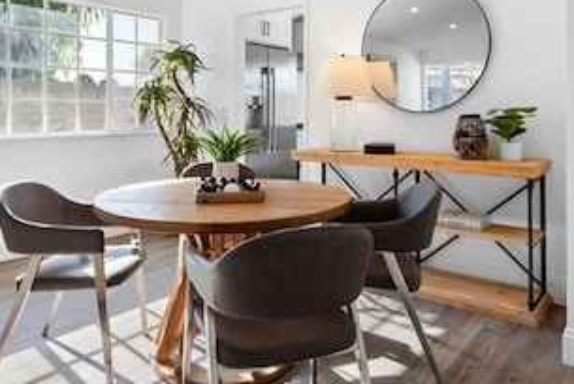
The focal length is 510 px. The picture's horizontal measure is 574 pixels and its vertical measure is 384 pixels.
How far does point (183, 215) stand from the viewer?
71.8 inches

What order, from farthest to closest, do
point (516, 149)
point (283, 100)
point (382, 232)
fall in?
point (283, 100) → point (516, 149) → point (382, 232)

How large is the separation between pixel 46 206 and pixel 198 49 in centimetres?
274

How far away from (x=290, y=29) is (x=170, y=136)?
5.61 feet

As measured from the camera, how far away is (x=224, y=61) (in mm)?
4655

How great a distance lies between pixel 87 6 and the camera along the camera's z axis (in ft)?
13.3

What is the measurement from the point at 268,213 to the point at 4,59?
114 inches

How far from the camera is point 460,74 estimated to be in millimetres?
3342

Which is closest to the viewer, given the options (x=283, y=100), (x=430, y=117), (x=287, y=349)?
(x=287, y=349)

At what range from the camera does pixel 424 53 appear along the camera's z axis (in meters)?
3.44

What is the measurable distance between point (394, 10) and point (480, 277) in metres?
1.89

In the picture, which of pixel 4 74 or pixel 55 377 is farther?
pixel 4 74

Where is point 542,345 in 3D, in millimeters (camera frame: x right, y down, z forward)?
(1218, 702, 2649)

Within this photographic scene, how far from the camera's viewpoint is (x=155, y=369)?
236 cm

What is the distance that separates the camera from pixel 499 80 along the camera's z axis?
3.21 meters

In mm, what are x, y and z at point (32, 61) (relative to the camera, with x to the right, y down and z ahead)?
(-1983, -1029, 3802)

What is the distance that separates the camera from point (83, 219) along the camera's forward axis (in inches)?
101

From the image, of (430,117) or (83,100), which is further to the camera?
(83,100)

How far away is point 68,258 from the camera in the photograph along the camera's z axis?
2.43 meters

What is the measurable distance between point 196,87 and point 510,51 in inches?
113

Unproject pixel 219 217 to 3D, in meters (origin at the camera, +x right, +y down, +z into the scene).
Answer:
(-0.24, 0.07, 1.79)

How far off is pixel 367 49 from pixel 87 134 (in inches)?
94.6

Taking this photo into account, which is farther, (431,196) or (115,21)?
(115,21)
